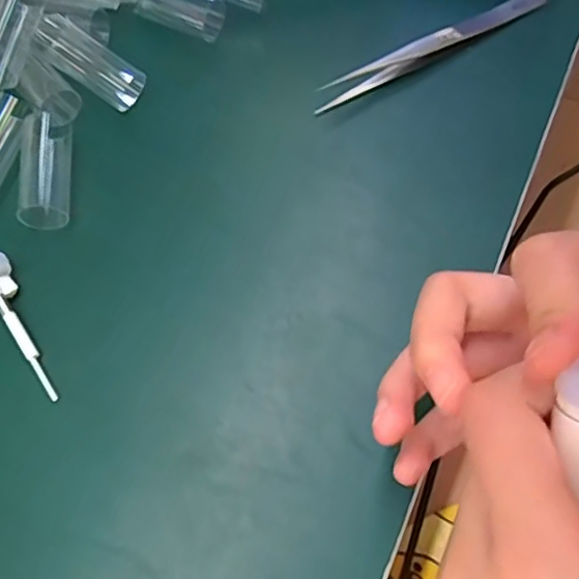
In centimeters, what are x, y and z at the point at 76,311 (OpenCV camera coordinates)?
(-9.0, 0.9, 27.2)

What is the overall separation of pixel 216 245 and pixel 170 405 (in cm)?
7.2

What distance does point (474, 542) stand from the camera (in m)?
0.147

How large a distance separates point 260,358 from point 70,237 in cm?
10.2

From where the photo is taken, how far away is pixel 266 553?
0.767ft

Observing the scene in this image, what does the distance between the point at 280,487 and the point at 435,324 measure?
0.100 metres

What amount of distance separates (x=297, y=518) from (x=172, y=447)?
0.181ft

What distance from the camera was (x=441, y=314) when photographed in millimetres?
182

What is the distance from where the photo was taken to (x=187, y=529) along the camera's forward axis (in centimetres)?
23.8

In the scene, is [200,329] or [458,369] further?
[200,329]

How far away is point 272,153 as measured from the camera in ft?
0.973

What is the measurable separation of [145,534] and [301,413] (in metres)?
0.073

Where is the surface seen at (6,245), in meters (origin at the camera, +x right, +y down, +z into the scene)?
(-0.124, -0.019, 0.281)

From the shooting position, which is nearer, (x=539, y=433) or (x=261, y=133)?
(x=539, y=433)

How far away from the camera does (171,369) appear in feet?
0.855

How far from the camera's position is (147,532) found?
0.781 ft

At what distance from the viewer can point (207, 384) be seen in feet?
0.844

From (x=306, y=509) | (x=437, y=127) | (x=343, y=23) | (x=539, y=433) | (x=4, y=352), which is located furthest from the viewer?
(x=343, y=23)

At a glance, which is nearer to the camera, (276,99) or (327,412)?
(327,412)

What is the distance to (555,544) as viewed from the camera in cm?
13.4

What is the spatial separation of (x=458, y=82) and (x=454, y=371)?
0.179 metres

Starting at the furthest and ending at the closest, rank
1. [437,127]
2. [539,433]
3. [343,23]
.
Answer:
[343,23], [437,127], [539,433]

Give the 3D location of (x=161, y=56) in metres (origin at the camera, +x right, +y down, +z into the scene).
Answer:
(-0.063, -0.114, 0.315)
